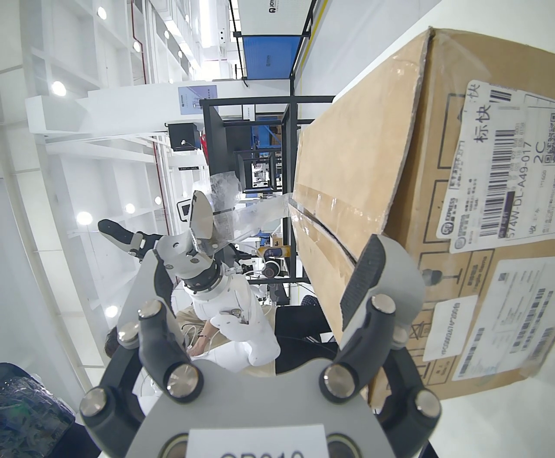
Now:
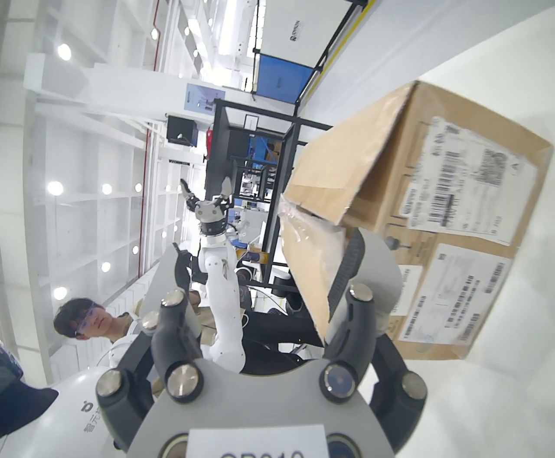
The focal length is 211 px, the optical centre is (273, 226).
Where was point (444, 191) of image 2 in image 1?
[500, 190]
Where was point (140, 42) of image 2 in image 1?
[125, 59]
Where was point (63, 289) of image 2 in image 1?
[114, 307]
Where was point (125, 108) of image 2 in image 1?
[127, 127]
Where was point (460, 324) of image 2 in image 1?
[529, 345]
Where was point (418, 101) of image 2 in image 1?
[440, 63]
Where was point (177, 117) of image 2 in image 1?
[176, 124]
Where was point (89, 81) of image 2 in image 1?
[87, 110]
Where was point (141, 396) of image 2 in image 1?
on the gripper
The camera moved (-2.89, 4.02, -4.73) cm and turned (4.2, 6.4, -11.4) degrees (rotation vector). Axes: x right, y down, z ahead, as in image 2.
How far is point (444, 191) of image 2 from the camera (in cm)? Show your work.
Match in image 1: (500, 190)
Lens distortion: too large to triangulate
Estimated depth ~ 16.4 cm
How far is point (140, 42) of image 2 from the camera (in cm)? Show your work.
Match in image 1: (125, 59)
Lens distortion: too large to triangulate
Estimated depth ~ 369.6 cm
